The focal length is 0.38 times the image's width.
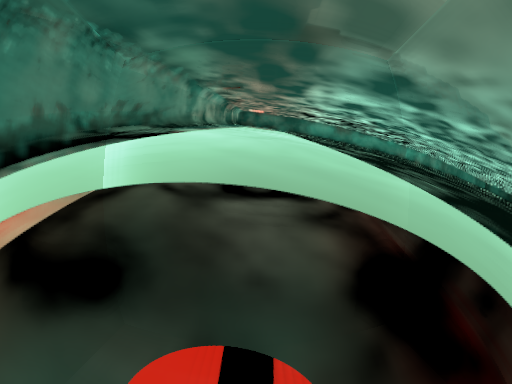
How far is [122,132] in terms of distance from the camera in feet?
0.239

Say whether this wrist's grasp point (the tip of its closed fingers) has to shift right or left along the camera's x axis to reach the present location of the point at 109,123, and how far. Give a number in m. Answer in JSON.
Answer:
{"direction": "left", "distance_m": 0.089}

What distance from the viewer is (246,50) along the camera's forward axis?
0.292ft

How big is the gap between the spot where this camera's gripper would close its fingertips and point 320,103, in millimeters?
149

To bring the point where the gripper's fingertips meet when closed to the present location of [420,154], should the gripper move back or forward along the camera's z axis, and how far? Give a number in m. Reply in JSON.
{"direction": "forward", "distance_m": 0.401}

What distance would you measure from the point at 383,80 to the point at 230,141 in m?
0.102

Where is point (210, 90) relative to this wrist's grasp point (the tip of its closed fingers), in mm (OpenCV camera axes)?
(-71, -146, 26)

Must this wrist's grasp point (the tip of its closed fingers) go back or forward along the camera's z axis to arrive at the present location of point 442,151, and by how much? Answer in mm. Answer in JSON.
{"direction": "forward", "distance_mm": 91}

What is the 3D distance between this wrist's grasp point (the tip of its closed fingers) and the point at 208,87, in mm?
156

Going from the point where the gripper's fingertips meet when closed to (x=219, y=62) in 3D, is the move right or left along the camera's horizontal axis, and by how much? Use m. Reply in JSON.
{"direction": "left", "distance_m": 0.035}

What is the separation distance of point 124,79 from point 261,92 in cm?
17.3

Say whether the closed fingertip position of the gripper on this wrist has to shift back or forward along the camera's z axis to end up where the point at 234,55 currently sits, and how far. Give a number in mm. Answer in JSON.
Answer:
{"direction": "back", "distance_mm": 109}

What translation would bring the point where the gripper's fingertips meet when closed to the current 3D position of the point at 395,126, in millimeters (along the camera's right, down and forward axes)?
(208, -111, 29)

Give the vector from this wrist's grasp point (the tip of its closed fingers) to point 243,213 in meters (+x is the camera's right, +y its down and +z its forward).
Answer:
(-0.012, -0.004, -0.167)

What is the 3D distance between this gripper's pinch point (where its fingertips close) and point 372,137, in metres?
0.610

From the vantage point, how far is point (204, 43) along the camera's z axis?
0.080m

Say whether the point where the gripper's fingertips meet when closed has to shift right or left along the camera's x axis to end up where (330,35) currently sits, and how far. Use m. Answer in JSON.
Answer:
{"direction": "right", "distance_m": 0.020}

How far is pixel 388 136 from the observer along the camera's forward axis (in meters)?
0.434

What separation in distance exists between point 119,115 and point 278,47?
98 mm

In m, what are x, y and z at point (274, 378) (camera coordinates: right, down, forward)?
(0.002, 0.018, 0.013)
